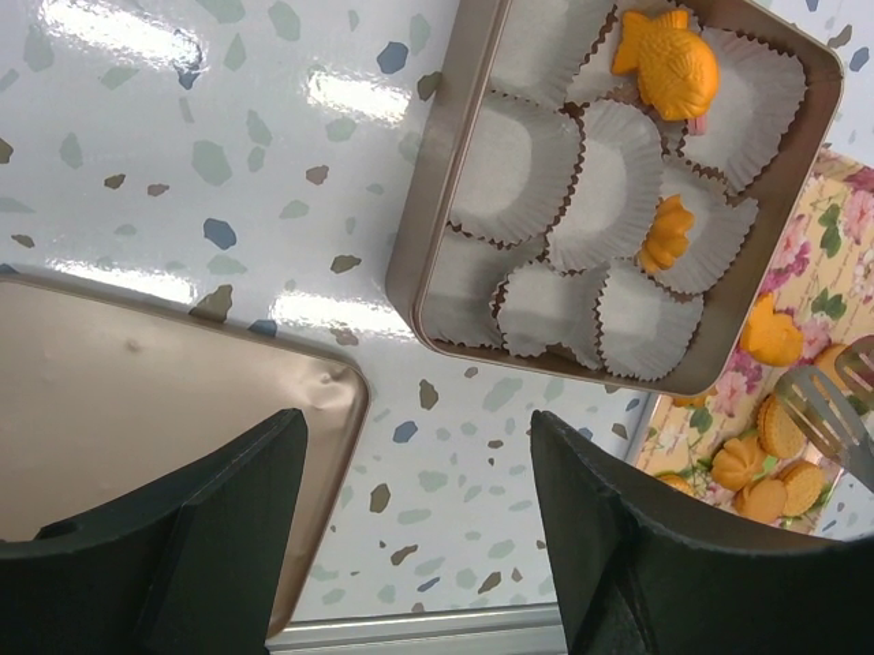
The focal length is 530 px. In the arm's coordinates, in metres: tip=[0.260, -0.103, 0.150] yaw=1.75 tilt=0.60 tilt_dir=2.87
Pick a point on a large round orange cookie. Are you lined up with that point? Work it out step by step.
Large round orange cookie: pixel (802, 478)
Where the gripper would land if lowered vertically: (348, 301)
Gap right in the image ≈ 0.346 m
Gap up in the image ≈ -0.163 m
Image right, in the arm's axes = (cos(yaw), sin(yaw)) = (cos(1.75), sin(1.75)) = (-0.178, 0.984)
Image up, in the arm's axes = (-sin(yaw), cos(yaw)) = (-0.984, -0.178)
Move = gap right * image right + gap up * image up = 0.346 * (-0.178, 0.984) + (-0.163) * (-0.984, -0.178) = (0.099, 0.369) m
Target = tip + move = (0.260, -0.103) + (0.099, 0.369) = (0.359, 0.266) m
Distance to move = sqrt(0.099^2 + 0.369^2) = 0.382 m
Lined up (within 0.02 m)? 0.382 >= 0.02, so no
